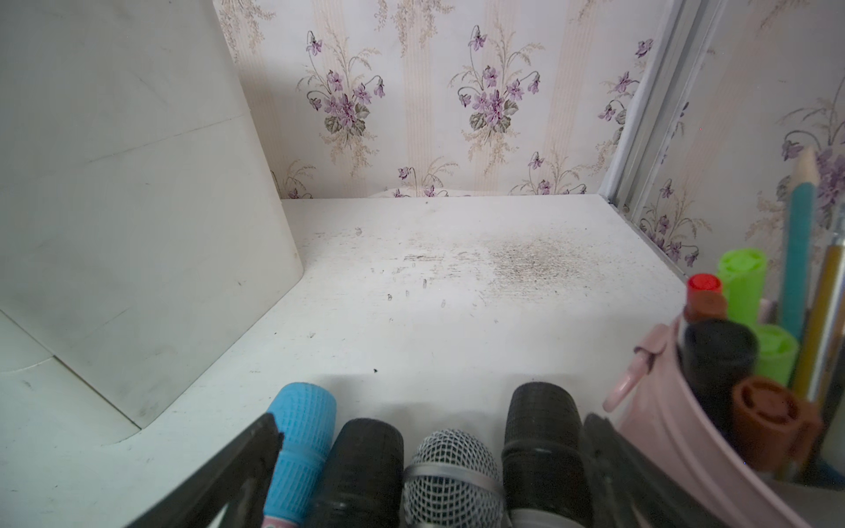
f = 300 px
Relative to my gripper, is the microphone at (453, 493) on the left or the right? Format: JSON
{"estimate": "right"}
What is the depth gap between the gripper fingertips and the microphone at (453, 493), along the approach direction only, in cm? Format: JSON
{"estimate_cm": 1.3}
